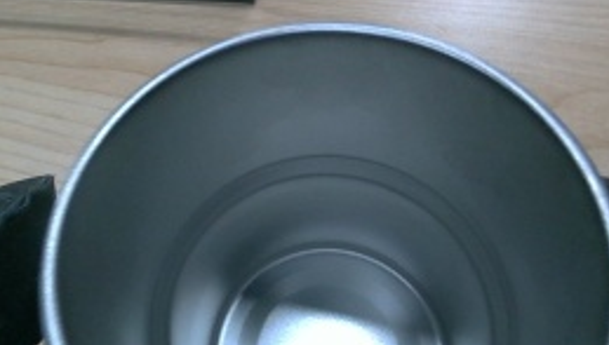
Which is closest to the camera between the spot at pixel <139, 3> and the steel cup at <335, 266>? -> The steel cup at <335, 266>
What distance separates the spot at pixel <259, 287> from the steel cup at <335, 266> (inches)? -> Approx. 0.6 in
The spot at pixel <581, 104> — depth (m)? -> Approx. 0.182 m
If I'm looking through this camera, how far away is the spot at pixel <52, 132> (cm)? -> Approx. 19.2 cm
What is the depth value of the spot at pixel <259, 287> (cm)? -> Approx. 10.1 cm
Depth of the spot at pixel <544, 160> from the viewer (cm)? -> Approx. 6.7 cm
